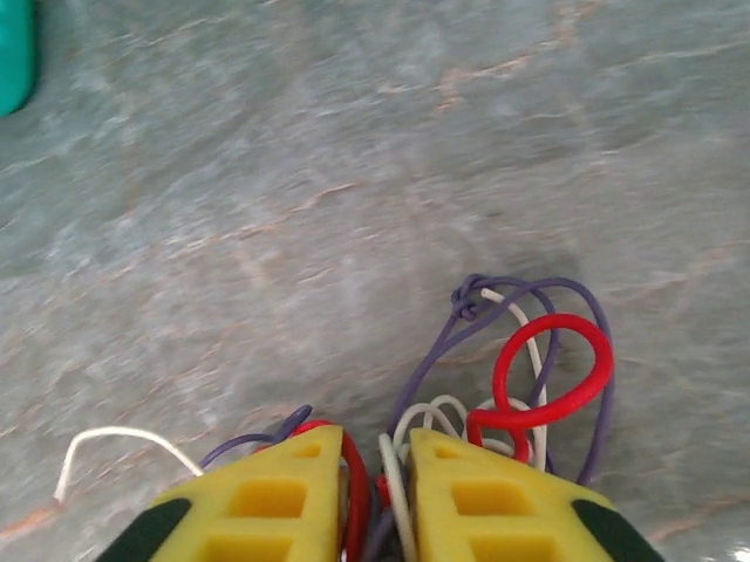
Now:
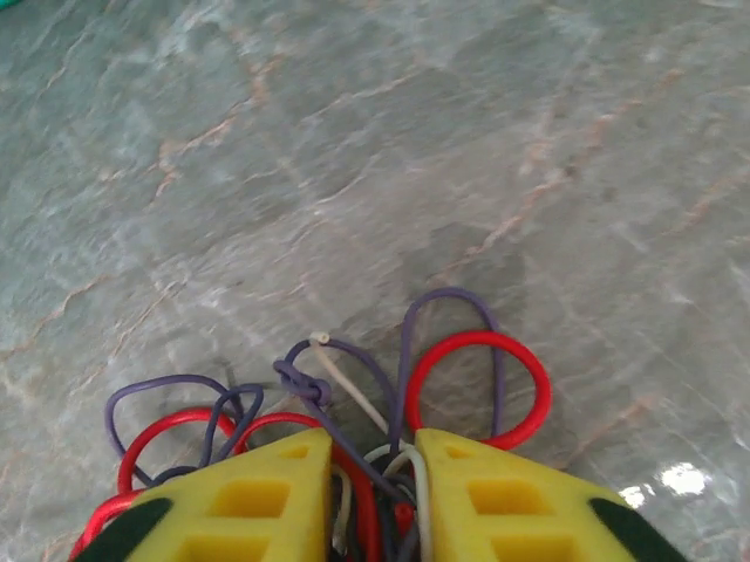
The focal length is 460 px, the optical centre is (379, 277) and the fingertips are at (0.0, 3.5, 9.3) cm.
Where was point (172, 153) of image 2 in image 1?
[458, 79]
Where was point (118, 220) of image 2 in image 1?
[388, 132]
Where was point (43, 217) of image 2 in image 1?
[315, 115]
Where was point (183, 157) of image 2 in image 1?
[468, 85]
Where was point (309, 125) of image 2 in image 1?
[610, 76]
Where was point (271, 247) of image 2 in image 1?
[540, 187]
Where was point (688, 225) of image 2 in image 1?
out of view
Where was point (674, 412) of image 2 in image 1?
out of view
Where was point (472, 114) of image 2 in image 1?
out of view
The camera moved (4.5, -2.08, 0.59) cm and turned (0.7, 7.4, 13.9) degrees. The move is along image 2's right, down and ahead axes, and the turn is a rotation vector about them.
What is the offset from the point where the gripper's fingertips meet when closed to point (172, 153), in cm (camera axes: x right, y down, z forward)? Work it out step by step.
Same point in image 1: (458, 79)
Lens distortion: small
Without the rotation = (458, 79) rotated by (-0.7, -7.4, -13.9) degrees = (350, 81)
Shift in x = 350 - 172 = 178 px
Pixels from centre = 350 - 379 = -29 px
Depth = (focal length * move right - pixels from centre * move ahead) / shift = (460 * 4.5 - (-29) * 0.59) / 178 = (2070 - (-17.11)) / 178 = 2087.11 / 178 = 11.7 cm
Right of the camera = (x - centre x) * depth / focal length = (172 - 379) * 11.7 / 460 = -5.3 cm
Down from the camera = (y - centre y) * depth / focal length = (153 - 277) * 11.7 / 460 = -3.2 cm
Offset = (right, down, depth) - fingertips = (-5.3, -3.2, 11.7) - (0.0, 3.5, 9.3) = (-5.3, -6.7, 2.4) cm
Between the fingers? no
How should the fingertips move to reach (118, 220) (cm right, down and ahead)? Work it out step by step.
Same point in image 1: (388, 132)
Lens distortion: small
Without the rotation = (388, 132) rotated by (-0.7, -7.4, -13.9) degrees = (294, 146)
Shift in x = 294 - 118 = 176 px
Pixels from centre = 294 - 379 = -85 px
Depth = (focal length * move right - pixels from centre * move ahead) / shift = (460 * 4.5 - (-85) * 0.59) / 176 = (2070 - (-50.15)) / 176 = 2120.15 / 176 = 12.0 cm
Right of the camera = (x - centre x) * depth / focal length = (118 - 379) * 12.0 / 460 = -6.8 cm
Down from the camera = (y - centre y) * depth / focal length = (220 - 277) * 12.0 / 460 = -1.5 cm
Offset = (right, down, depth) - fingertips = (-6.8, -1.5, 12.0) - (0.0, 3.5, 9.3) = (-6.8, -5.0, 2.7) cm
Between the fingers? no
